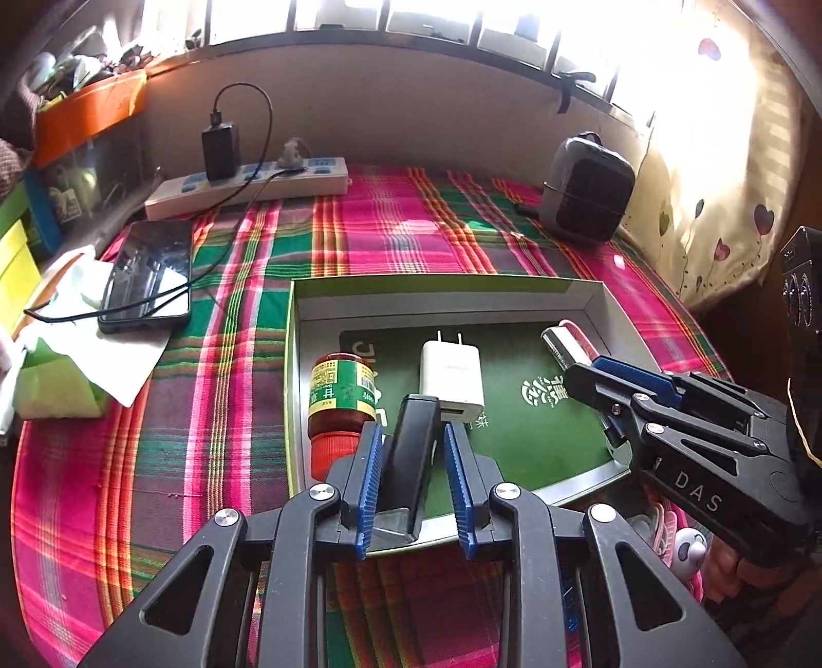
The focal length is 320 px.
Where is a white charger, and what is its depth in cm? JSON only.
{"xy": [449, 367], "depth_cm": 16.6}
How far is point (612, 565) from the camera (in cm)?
4.7
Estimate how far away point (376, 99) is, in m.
0.359
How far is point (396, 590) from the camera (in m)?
0.110
